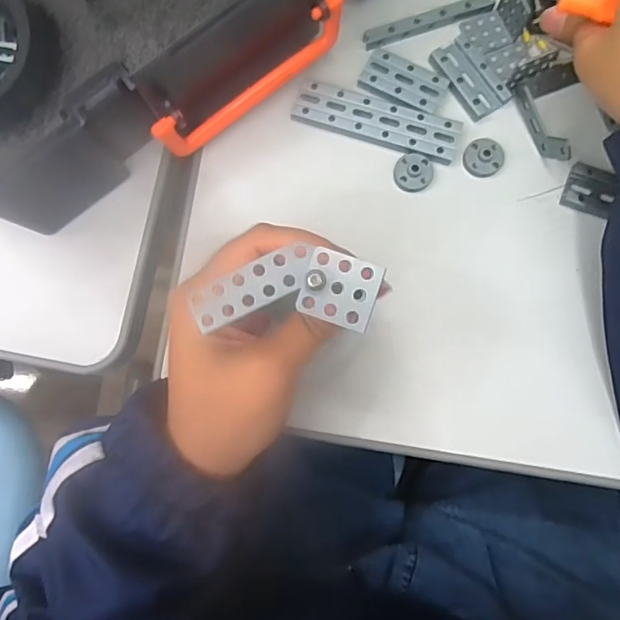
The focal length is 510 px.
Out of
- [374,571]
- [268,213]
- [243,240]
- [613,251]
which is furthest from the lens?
[374,571]

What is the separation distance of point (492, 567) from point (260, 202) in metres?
0.33

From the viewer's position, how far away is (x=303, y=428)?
0.872 ft

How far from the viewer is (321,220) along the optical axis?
288 millimetres

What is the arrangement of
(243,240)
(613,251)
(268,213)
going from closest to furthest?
1. (243,240)
2. (613,251)
3. (268,213)

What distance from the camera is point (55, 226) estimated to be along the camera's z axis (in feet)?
0.91

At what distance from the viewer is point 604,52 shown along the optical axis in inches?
9.42

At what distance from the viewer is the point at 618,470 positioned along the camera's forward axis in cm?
27.0

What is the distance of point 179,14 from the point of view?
224mm

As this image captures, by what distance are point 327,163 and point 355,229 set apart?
1.63 inches

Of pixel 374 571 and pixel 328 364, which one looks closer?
pixel 328 364

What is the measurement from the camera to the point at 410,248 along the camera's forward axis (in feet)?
0.93

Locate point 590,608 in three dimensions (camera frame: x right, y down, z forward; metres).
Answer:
(0.203, 0.216, 0.386)

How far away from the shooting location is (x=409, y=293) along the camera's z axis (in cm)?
28.2

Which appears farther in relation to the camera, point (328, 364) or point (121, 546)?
point (328, 364)

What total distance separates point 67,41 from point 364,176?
0.539 feet

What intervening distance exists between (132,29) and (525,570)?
1.462 feet

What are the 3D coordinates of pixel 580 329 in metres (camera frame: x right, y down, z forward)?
(0.144, 0.010, 0.277)

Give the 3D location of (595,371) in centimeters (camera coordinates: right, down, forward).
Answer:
(15.0, 3.2, 27.5)

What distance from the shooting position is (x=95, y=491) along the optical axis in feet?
0.71

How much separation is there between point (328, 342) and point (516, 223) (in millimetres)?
125

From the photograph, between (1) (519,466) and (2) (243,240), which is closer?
(2) (243,240)

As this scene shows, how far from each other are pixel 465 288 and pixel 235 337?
13.8cm
